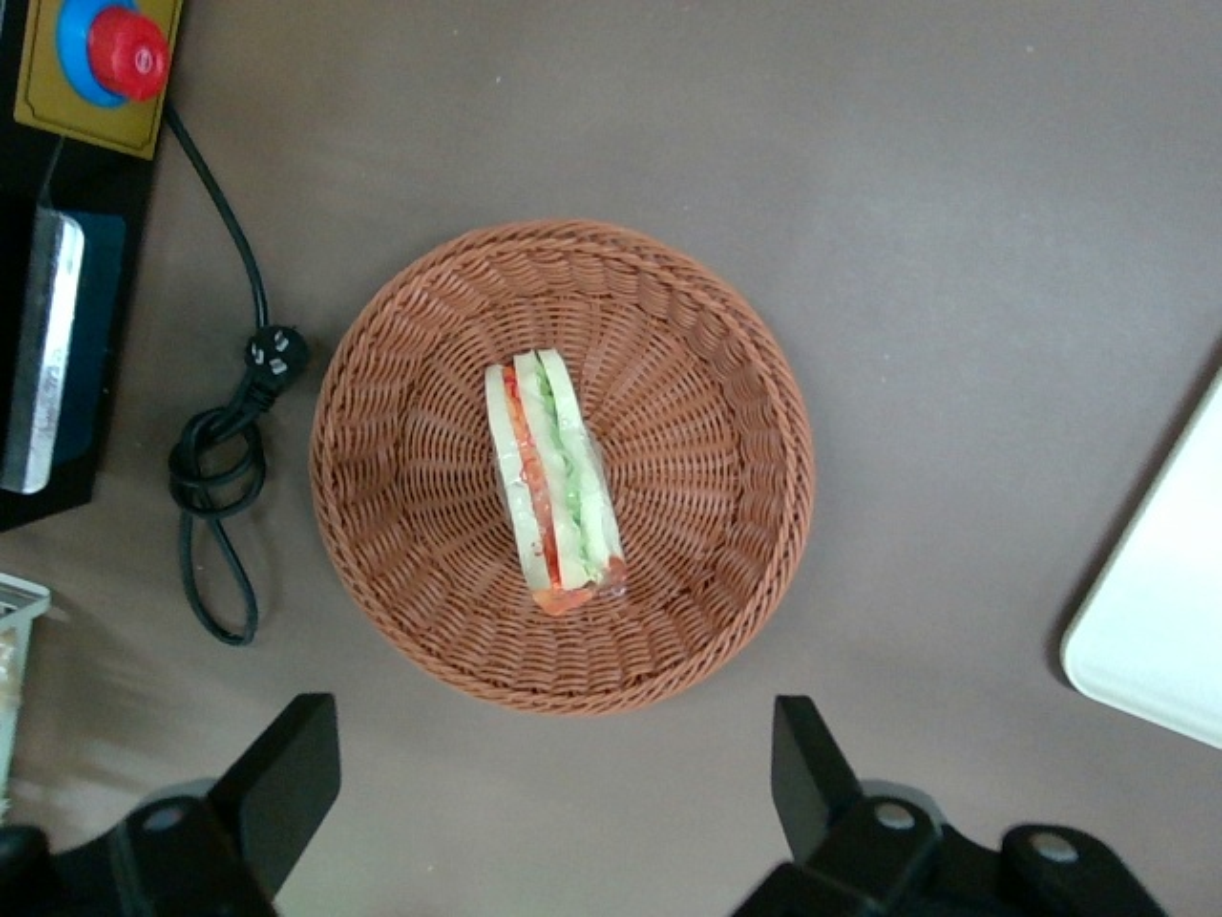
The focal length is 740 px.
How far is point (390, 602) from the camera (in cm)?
46.1
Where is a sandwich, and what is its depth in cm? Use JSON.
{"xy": [552, 482], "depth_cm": 38.8}
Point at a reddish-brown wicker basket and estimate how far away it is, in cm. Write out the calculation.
Position in the image: (413, 363)
Endpoints: (312, 468), (812, 468)
Size in the image = 812 - 312 = 500 px
True size ≈ 29.0 cm
Depth = focal length × true size / size in the image = 740 × 29.0 / 500 = 42.9 cm
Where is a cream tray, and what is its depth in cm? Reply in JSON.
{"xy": [1167, 614], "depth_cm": 47.3}
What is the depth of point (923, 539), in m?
0.476
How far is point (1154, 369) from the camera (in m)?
0.444
